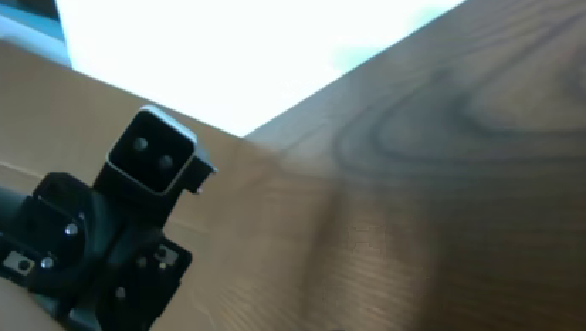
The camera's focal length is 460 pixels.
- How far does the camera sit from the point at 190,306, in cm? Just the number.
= 87.2
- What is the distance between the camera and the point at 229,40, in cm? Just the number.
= 59.7
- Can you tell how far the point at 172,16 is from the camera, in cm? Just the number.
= 58.8
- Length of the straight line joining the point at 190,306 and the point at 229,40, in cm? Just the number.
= 51.9
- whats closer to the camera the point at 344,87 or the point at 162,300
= point at 162,300
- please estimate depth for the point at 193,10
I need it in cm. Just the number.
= 55.5
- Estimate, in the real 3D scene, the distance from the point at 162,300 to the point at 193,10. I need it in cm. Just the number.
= 37.5
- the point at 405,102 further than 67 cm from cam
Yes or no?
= no
